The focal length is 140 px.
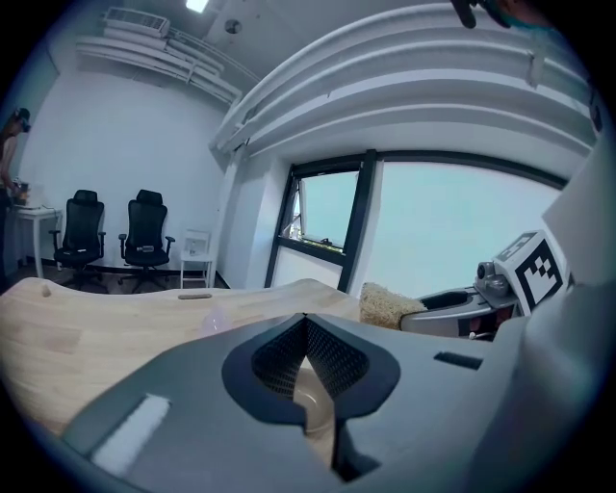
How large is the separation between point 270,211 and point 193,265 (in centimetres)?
149.9

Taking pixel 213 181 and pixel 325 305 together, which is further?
pixel 213 181

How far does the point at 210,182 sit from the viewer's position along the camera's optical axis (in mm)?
1882

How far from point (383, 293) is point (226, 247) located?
2253 mm

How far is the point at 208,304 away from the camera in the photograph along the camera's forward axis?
39.7 centimetres

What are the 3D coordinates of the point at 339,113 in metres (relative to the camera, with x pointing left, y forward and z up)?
(-0.272, 0.923, 1.050)

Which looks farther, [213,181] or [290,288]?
[213,181]

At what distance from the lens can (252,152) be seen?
73.06 inches

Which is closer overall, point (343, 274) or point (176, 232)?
point (343, 274)

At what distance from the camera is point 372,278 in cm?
101.7

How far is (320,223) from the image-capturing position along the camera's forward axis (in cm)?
158.5

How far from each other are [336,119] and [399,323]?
1352 mm

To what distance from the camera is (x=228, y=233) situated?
2.013 metres

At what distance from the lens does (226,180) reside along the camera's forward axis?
1.761 m

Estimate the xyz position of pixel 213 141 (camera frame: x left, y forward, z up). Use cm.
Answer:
(131.2, 160.5, 145.3)

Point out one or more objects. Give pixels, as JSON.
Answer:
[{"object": "brown bowl", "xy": [315, 409]}]

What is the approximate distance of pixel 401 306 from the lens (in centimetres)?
14.5

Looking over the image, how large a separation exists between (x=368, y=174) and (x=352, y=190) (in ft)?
0.792
